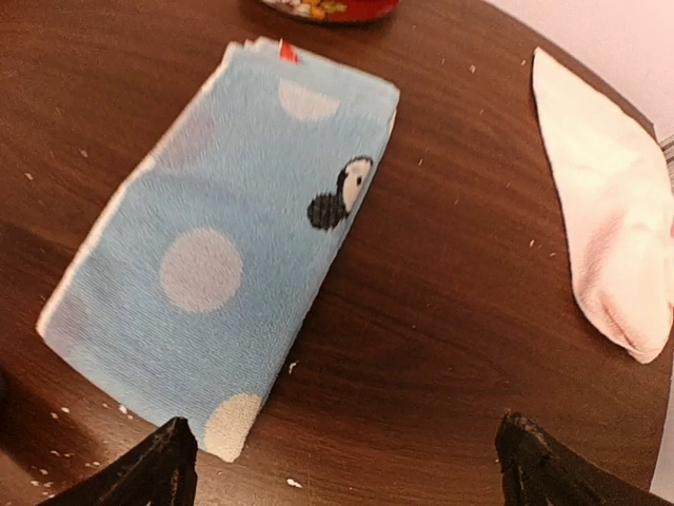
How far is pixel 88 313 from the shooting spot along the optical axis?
156 millimetres

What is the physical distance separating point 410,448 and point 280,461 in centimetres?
7.7

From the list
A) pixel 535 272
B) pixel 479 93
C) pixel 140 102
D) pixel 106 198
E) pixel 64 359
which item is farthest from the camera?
pixel 479 93

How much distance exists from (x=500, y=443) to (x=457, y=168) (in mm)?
204

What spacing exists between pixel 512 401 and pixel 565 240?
0.140m

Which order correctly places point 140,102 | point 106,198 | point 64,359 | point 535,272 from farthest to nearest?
point 535,272
point 140,102
point 106,198
point 64,359

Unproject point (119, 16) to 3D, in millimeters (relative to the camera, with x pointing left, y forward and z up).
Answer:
(201, 230, 212)

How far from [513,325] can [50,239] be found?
12.40 inches

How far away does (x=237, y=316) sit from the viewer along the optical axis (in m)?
0.177

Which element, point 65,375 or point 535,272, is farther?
point 535,272

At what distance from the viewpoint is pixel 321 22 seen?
268mm

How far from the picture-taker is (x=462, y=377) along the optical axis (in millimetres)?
208

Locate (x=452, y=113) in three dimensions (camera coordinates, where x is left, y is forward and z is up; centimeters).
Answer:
(-9.0, 26.7, 11.2)

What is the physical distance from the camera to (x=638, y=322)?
0.222m

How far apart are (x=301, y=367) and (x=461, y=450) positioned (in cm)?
11.7

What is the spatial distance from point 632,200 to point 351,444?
314mm

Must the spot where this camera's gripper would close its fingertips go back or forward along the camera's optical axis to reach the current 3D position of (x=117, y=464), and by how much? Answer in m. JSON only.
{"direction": "back", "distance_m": 0.031}

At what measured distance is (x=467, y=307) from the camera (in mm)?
222

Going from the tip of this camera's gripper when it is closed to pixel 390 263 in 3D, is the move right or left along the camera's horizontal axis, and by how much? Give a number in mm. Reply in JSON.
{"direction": "right", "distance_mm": 28}

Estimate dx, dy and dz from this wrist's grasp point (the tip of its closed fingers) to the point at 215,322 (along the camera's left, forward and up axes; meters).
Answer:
(0.067, 0.083, 0.018)

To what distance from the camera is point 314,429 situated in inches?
7.15

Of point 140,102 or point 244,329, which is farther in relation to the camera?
point 140,102

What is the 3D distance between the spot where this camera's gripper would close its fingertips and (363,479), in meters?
0.117

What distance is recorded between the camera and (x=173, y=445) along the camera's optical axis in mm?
79

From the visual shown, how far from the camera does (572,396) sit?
0.728 feet

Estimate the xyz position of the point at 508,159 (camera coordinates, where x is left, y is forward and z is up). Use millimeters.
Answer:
(-137, 268, 75)
